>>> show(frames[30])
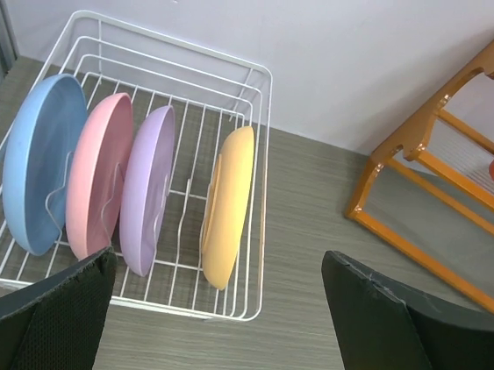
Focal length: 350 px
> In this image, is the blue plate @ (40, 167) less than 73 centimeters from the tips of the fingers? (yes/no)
yes
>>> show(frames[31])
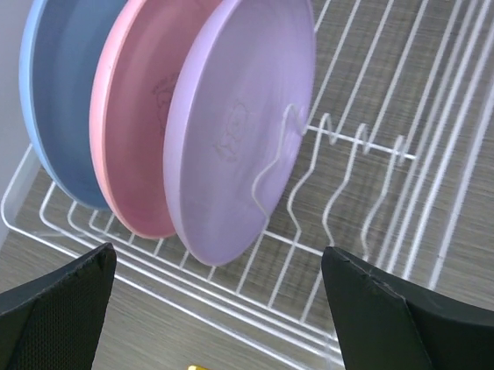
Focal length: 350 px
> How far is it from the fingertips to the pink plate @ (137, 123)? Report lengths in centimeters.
12.5 centimeters
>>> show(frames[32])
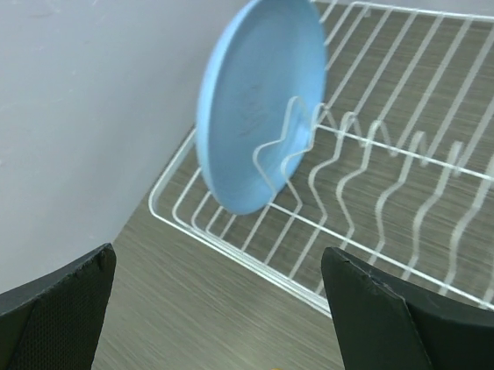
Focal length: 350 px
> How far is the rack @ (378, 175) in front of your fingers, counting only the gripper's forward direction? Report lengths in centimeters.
18.3 centimeters
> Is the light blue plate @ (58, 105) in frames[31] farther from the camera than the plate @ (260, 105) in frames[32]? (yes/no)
no
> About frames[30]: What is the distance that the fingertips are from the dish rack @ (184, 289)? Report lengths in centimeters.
33.5 centimeters
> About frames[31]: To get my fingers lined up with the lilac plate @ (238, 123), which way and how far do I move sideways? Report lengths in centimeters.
1.0 centimeters right
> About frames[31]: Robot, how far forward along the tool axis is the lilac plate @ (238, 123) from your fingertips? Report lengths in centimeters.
12.6 centimeters
